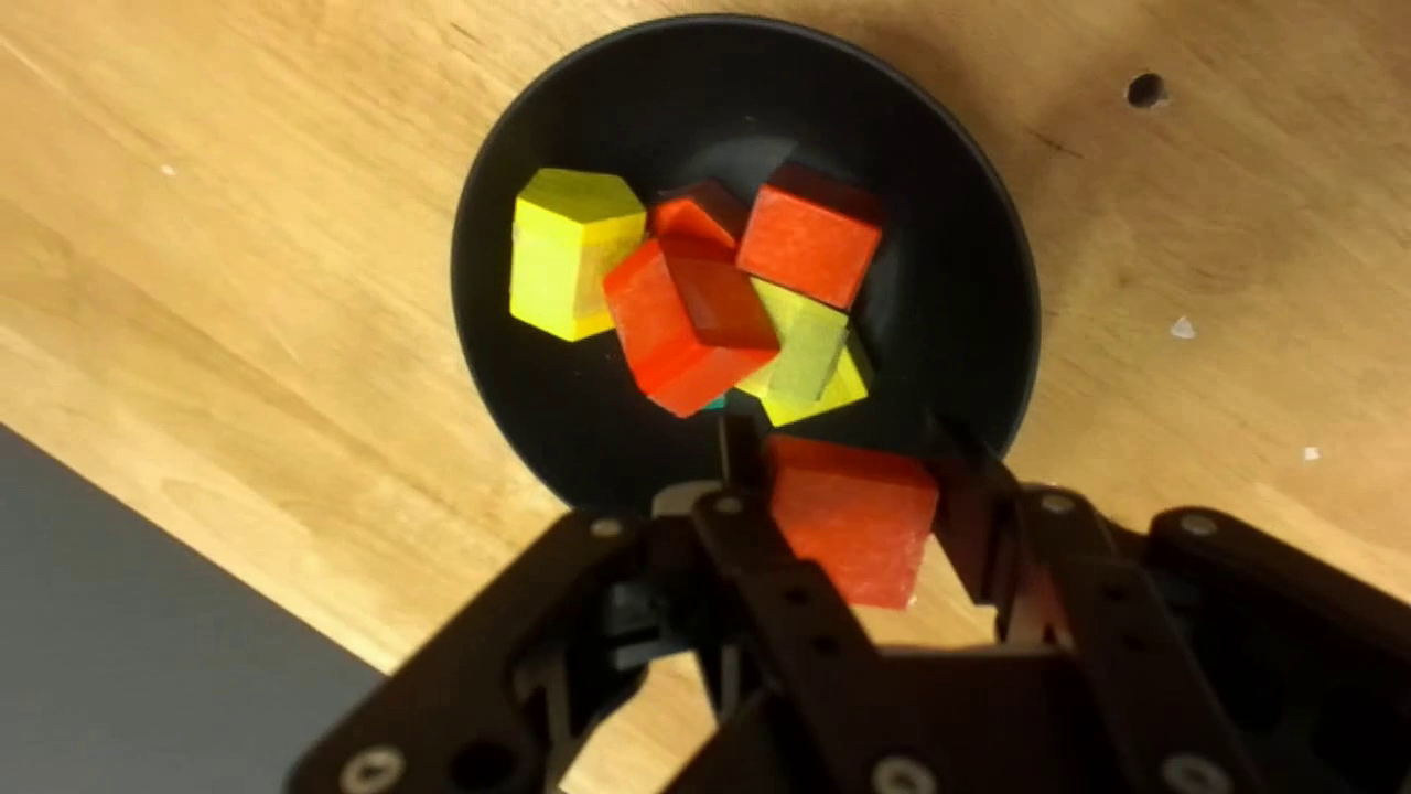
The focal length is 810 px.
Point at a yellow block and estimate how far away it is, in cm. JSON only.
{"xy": [573, 255], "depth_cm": 23.2}
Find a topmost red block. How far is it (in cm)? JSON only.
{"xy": [690, 326], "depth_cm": 21.9}
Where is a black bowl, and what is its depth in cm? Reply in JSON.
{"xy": [970, 276], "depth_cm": 23.5}
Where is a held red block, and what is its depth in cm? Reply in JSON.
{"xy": [854, 524], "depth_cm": 15.7}
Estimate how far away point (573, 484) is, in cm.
27.8
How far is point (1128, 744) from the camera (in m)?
0.07
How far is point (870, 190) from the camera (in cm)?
26.1
